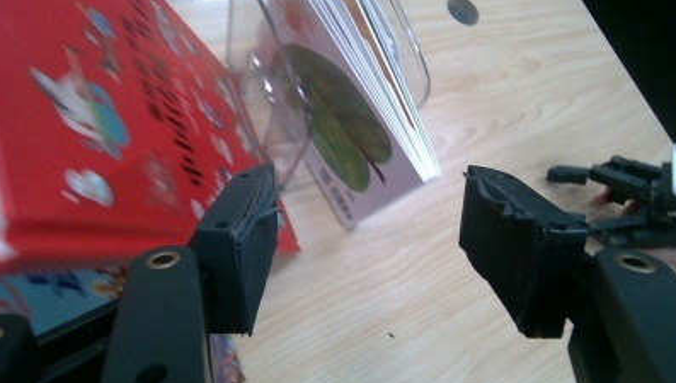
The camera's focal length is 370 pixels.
the point at (481, 131) rearward offset from the point at (166, 62) (cm):
20.6
the point at (401, 36) vs the point at (629, 164) nearer:
point at (401, 36)
the point at (326, 138) z-depth (cm):
29.9
the point at (230, 50) distance from viewpoint (cm):
34.3
